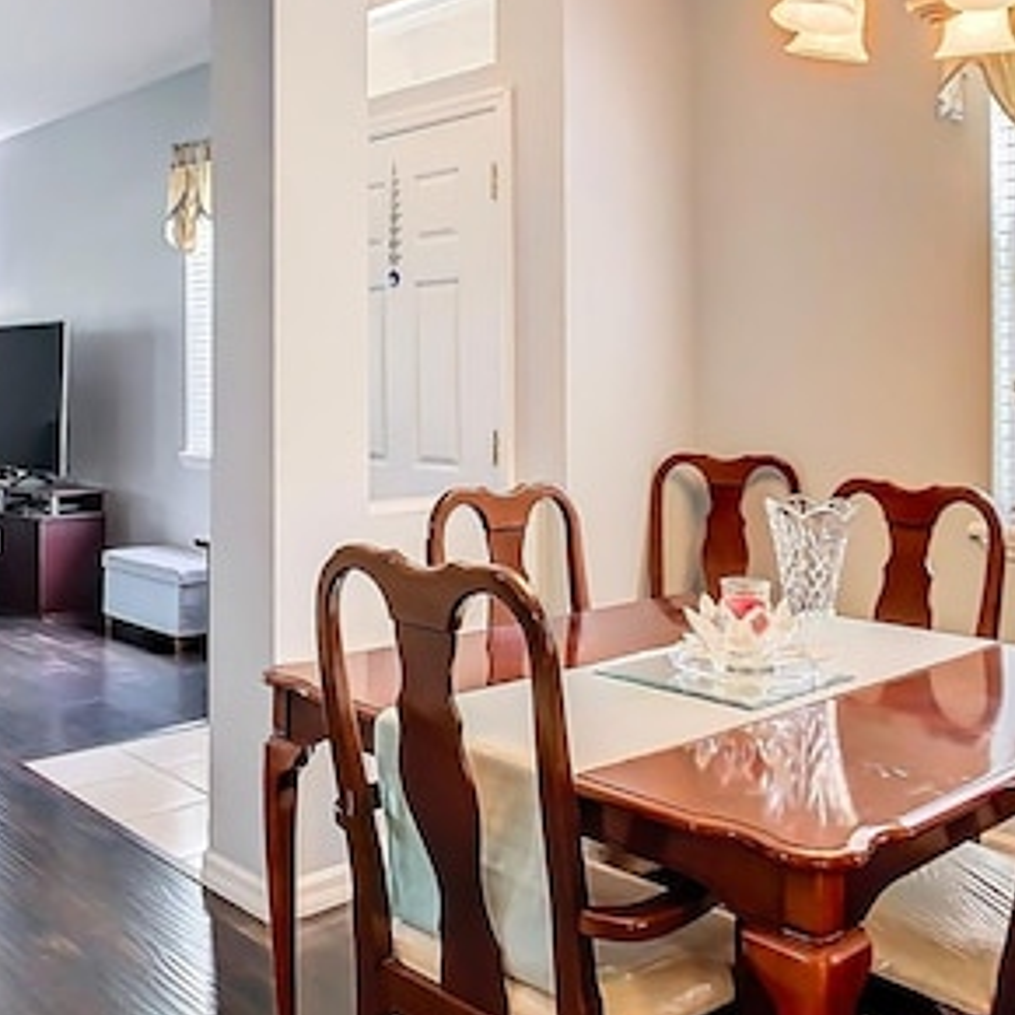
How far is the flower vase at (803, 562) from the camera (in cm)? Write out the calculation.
Edge pixels: (808, 497), (808, 630)
True span ≈ 24.8 cm
Span in the image = 630 - 497 = 133 px
Focal length ≈ 1250 px
Distance = focal length · true span / span in the image = 1250 · 24.8 / 133 = 233.1 cm
